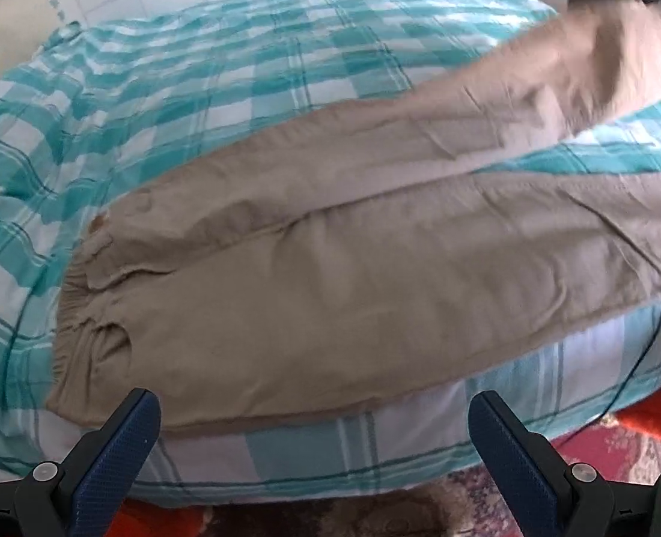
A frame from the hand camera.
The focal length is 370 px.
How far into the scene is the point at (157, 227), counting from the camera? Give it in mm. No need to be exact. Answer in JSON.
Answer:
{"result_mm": 381}
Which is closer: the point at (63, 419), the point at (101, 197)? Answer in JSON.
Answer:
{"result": "point at (63, 419)"}
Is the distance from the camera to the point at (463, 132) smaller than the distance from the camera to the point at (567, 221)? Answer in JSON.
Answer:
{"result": false}
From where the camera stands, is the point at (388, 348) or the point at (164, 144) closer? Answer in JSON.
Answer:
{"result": "point at (388, 348)"}
